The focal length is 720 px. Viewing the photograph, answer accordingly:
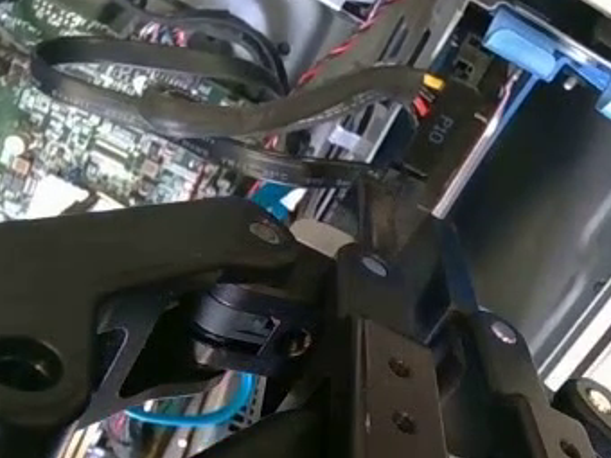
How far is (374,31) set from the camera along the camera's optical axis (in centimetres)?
21.6

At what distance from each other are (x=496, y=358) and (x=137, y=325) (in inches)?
2.19

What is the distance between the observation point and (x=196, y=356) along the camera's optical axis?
11.3 centimetres

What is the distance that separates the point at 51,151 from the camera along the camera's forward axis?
0.330 m

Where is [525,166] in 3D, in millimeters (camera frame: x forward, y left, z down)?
(270, -85, -24)

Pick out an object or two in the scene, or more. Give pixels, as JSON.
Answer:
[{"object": "black wire connector", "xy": [423, 110]}]

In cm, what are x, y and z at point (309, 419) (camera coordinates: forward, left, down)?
(8.8, -0.1, 2.4)

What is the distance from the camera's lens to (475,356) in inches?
4.48

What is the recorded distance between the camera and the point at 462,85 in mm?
160

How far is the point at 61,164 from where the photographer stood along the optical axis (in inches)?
13.07

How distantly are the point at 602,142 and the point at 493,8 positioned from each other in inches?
3.32

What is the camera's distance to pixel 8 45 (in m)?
0.314

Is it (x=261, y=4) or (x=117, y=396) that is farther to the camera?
(x=261, y=4)

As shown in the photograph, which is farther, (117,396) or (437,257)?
(437,257)

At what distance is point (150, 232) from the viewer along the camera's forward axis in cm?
10.1

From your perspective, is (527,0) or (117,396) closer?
(117,396)

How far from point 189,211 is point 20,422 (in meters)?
0.050

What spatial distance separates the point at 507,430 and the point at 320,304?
3.5cm
